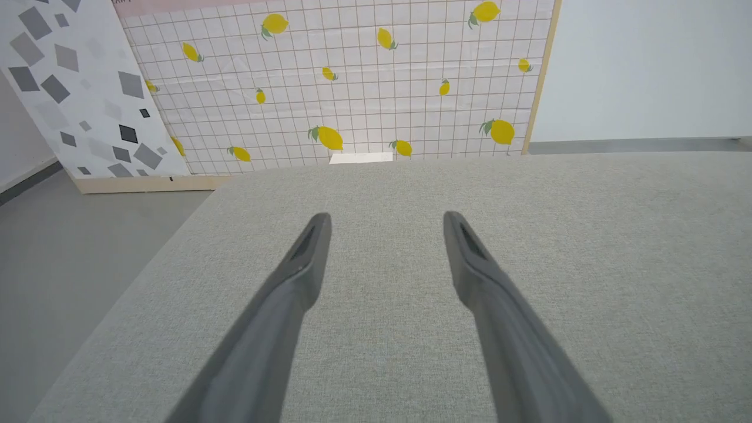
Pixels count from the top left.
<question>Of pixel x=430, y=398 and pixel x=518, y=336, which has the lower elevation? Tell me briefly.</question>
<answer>Of pixel x=430, y=398 and pixel x=518, y=336, pixel x=430, y=398 is lower.</answer>
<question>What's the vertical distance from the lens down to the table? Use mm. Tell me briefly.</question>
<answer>The camera is 246 millimetres above the table.</answer>
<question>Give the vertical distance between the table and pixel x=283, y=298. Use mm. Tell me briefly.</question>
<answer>Relative to the table, the height of pixel x=283, y=298 is 182 millimetres.</answer>
